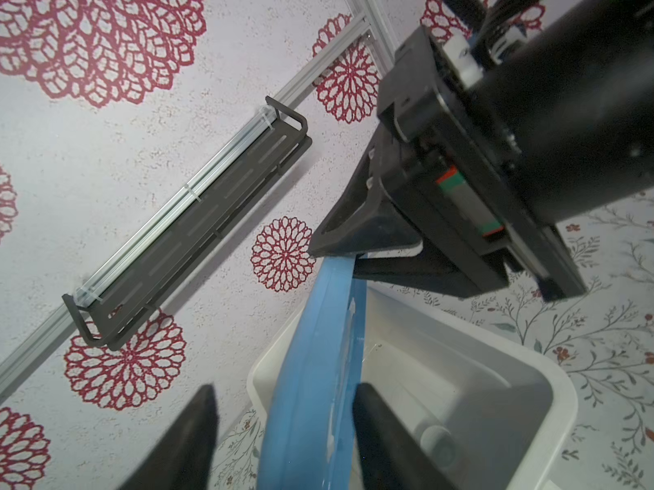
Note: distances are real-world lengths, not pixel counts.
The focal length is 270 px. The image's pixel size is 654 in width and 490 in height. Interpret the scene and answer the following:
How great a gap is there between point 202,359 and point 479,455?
1.656 ft

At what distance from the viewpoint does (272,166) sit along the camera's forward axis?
48.0cm

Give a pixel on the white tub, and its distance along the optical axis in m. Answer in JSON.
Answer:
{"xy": [560, 398], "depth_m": 0.229}

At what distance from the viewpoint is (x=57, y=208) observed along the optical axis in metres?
0.392

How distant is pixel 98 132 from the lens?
405mm

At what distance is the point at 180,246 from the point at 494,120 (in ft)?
1.539

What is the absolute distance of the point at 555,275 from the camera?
0.113m

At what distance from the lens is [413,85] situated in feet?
0.277

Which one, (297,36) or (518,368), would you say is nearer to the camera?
(518,368)

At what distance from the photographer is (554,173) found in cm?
9.0

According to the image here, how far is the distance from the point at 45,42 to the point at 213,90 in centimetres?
24.6

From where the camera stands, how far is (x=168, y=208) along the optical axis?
458 millimetres

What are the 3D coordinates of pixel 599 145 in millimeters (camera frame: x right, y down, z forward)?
(70, -25, 83)

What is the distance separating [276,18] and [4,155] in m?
0.518

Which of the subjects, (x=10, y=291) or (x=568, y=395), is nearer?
(x=568, y=395)

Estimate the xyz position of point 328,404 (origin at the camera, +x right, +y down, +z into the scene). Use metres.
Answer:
(0.000, 0.052, 0.097)

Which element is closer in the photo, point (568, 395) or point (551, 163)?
point (551, 163)

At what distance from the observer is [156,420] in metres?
0.542
